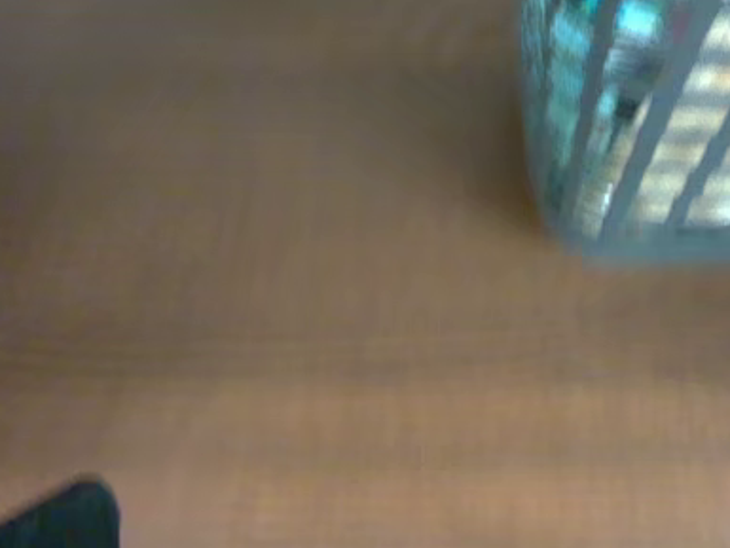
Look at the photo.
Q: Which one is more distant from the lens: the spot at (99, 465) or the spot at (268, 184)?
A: The spot at (268, 184).
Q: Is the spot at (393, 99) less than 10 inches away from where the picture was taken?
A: Nope.
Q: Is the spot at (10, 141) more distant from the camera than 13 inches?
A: Yep.
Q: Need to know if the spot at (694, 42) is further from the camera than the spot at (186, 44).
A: Nope.
